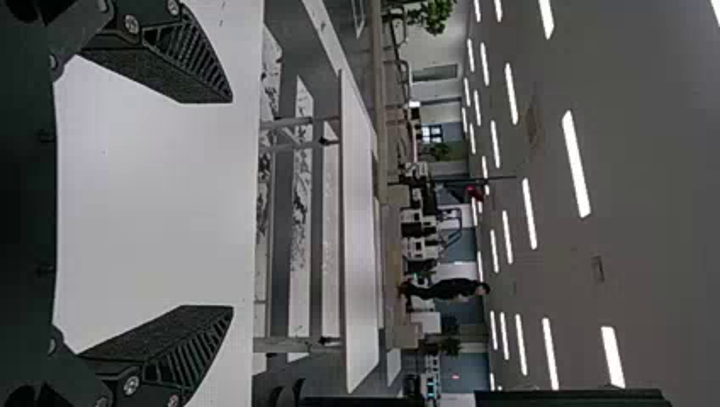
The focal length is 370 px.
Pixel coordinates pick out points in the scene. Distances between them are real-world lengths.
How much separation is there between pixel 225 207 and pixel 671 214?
10.371 ft

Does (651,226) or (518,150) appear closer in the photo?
(651,226)

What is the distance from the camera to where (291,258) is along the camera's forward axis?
2.70 metres

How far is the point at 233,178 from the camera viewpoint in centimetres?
60.5

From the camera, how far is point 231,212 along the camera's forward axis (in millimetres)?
589

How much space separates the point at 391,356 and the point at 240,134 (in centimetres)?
705.6

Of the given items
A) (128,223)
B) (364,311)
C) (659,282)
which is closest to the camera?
(128,223)

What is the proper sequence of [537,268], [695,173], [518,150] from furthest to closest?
[518,150] → [537,268] → [695,173]

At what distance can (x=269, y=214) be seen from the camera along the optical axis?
2.34m

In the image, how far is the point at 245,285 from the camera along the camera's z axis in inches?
24.18

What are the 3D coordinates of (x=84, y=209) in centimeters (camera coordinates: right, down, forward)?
(-26.5, 0.7, 34.4)

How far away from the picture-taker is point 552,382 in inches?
229.84

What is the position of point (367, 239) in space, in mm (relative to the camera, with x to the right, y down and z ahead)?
(9, 173, 1673)

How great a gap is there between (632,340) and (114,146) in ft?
13.62

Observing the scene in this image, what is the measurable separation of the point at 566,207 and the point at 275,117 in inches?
156.27

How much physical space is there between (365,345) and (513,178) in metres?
7.12

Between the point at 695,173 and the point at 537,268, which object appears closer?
the point at 695,173

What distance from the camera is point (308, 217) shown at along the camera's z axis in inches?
122.80

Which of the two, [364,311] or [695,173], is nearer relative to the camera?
[364,311]

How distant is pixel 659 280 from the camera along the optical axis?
281.4 centimetres

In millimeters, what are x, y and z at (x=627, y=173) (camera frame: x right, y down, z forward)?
(2277, -245, 3182)

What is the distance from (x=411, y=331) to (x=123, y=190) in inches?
271.42

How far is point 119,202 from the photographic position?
382 millimetres
